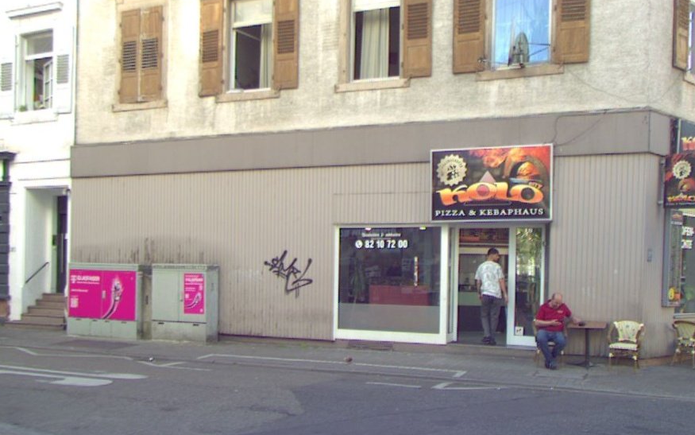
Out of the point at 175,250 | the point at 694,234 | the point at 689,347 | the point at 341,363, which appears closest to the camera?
the point at 341,363

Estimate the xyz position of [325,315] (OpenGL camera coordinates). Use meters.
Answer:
(-0.48, -1.91, -15.95)

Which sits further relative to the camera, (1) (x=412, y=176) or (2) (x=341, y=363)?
(1) (x=412, y=176)

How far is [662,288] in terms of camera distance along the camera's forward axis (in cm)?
1439

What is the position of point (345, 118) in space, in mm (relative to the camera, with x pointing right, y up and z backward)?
(-62, 1890, -16057)

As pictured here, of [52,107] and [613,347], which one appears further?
[52,107]

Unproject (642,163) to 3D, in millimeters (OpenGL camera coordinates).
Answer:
(4985, 852, -13999)

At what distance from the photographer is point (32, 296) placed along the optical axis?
19561 millimetres

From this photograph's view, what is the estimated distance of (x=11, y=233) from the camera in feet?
64.0

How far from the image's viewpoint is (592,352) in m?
14.0

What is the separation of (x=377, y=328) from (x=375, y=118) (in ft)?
13.0

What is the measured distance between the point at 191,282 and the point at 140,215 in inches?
91.3

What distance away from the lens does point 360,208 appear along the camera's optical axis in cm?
1581

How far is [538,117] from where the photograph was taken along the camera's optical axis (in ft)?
47.9

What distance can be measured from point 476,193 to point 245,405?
23.7 feet

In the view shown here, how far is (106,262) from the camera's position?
56.9 ft

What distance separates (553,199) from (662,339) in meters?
3.04

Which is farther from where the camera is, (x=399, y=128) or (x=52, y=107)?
(x=52, y=107)

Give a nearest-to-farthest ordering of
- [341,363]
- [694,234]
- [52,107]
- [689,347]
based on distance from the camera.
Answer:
[341,363]
[689,347]
[694,234]
[52,107]

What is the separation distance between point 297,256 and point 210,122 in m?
3.57

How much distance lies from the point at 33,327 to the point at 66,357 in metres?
5.81

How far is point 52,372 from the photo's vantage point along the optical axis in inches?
443

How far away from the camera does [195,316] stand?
647 inches
